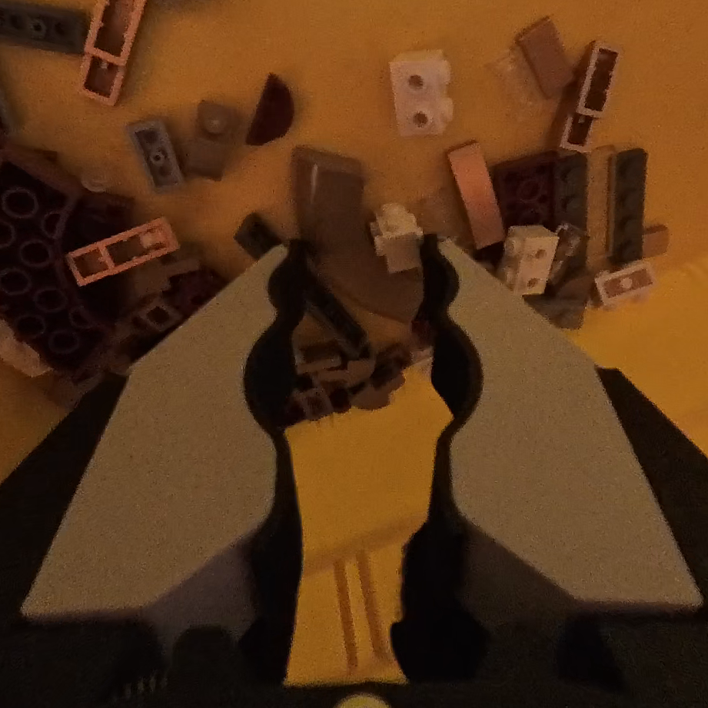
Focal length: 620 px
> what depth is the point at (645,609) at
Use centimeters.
6.5 cm.
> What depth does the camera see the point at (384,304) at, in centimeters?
16.5 cm.
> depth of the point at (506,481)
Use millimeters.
78 mm.
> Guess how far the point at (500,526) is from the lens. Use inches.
2.9 in.
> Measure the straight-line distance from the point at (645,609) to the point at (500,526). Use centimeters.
1.6 cm.
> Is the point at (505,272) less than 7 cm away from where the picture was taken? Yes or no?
No.
